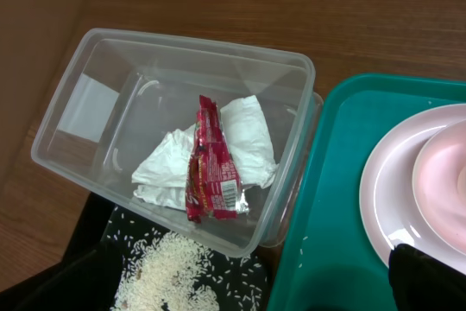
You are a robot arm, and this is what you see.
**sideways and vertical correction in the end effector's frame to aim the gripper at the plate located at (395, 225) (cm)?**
13.7 cm to the right, then 10.9 cm down.

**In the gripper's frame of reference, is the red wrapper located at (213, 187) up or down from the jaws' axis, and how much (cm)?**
9.0 cm down.

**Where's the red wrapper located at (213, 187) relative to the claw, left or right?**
Left.

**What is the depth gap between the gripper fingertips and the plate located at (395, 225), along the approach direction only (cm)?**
~14.6 cm.

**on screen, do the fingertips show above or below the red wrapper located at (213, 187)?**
Below.

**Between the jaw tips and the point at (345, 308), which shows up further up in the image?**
The jaw tips.

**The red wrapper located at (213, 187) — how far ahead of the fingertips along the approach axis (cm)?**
~18.4 cm.

